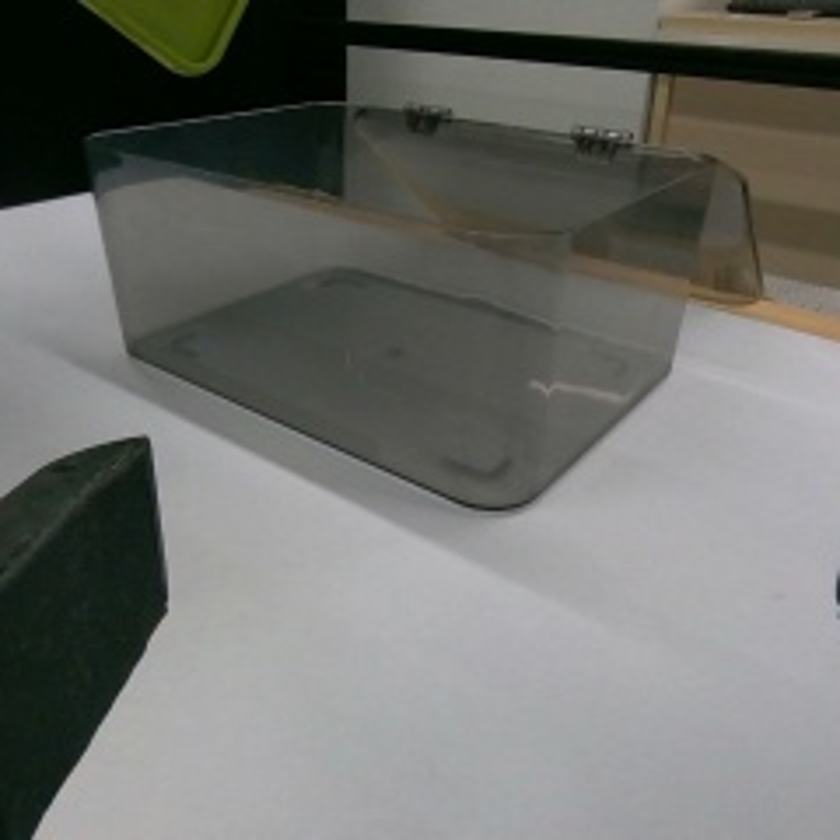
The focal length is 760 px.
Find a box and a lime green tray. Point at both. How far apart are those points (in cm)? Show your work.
Box: at (407, 271), depth ~ 23.9 cm
Lime green tray: at (173, 43), depth ~ 31.7 cm
Offset across the image ~ 15.0 cm
Depth offset = 31.7 - 23.9 = 7.8 cm
Straight-line distance = sqrt(offset across the image**2 + depth offset**2) = sqrt(15.0**2 + 7.8**2) = 16.9 cm
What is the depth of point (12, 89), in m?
1.206
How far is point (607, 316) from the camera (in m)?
0.269
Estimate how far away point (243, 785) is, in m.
0.174
